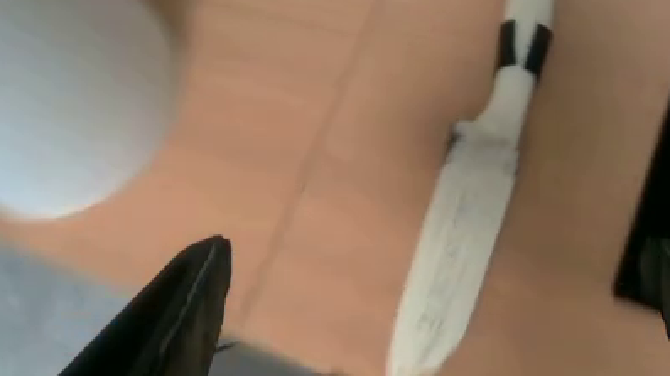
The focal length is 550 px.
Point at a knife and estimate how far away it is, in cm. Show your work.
Pixel: (473, 213)
Edges: (442, 168), (513, 191)
Size in the image = √((513 − 442)² + (191 − 168)²) = 75 px
Physical size ≈ 4.3 cm
Depth = focal length × physical size ÷ size in the image = 550 × 4.3 ÷ 75 = 31.5 cm
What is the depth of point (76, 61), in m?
0.28
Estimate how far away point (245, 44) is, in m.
0.36
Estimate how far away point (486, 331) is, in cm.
30.3
